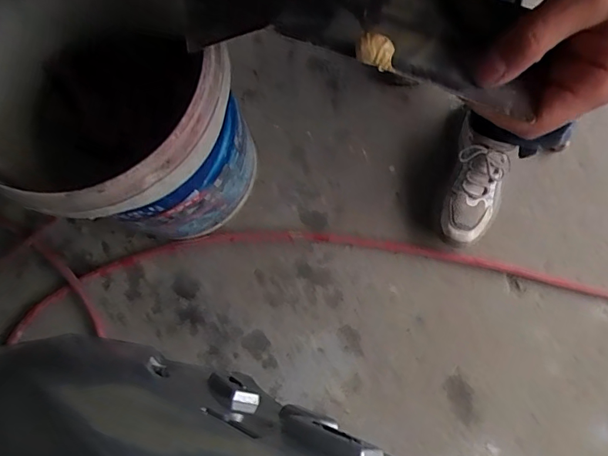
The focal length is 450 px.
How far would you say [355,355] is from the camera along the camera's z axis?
75.0cm

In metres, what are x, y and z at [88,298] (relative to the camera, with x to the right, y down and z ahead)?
(-0.371, 0.123, 0.803)

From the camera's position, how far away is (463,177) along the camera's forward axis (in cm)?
72.1

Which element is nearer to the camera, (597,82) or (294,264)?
(597,82)

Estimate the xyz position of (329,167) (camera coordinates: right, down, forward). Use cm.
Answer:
(4.8, -11.0, 83.2)

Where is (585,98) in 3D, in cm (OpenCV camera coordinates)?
(13.5, -6.2, 21.3)

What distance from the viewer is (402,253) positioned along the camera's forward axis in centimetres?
78.4

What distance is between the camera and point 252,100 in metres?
0.866

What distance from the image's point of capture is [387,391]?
727 millimetres

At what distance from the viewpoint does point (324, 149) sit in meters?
0.839

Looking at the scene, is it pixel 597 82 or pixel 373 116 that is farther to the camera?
pixel 373 116

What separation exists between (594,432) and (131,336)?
2.570 ft

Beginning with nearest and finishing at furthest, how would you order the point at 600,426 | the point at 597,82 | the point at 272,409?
the point at 597,82
the point at 272,409
the point at 600,426

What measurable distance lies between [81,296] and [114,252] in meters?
0.092

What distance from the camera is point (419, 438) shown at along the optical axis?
2.322 feet

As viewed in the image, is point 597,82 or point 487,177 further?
point 487,177

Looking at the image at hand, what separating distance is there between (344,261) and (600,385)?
0.475 m

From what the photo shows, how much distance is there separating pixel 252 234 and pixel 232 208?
0.059 m

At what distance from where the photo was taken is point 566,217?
760 millimetres

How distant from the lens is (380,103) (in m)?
0.845

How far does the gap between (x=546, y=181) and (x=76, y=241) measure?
83.4cm

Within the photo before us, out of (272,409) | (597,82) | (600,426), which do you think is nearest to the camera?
(597,82)

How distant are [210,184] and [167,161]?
14.1 centimetres
